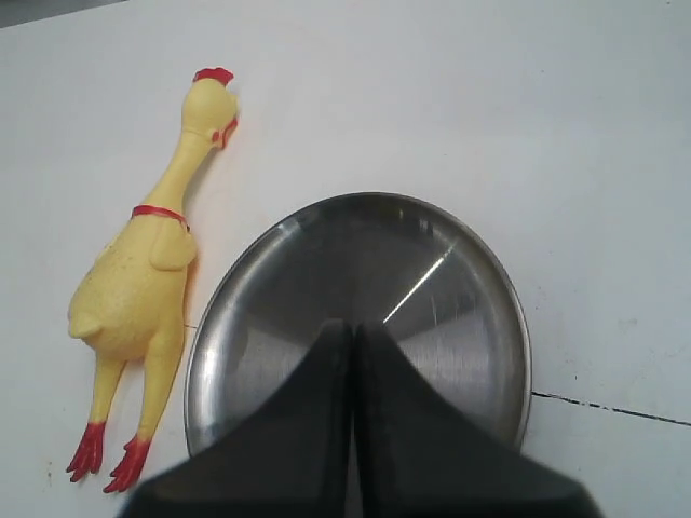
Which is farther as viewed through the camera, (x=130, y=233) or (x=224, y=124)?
(x=224, y=124)

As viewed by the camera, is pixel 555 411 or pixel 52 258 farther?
pixel 52 258

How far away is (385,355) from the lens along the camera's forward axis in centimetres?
9.7

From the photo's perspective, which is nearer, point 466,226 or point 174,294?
point 466,226

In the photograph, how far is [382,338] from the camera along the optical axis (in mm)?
104

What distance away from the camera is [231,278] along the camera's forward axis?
0.453m

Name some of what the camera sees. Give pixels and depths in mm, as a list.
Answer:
- chicken (141, 281): 437 mm
- plate (432, 271): 387 mm

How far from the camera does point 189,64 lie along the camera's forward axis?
0.640 metres

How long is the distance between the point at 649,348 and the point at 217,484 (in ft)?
1.057

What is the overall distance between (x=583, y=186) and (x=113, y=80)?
0.599 metres

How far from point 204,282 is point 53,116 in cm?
42.1

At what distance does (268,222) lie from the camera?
18.99 inches

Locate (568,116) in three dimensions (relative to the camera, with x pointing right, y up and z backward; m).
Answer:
(0.164, 0.090, -0.394)

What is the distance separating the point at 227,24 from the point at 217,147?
0.183 metres

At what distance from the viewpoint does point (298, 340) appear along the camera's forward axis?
16.35 inches

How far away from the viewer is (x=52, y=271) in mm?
594

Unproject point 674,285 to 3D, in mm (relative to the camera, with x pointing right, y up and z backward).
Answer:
(196, -28, -320)

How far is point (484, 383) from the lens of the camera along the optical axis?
340mm
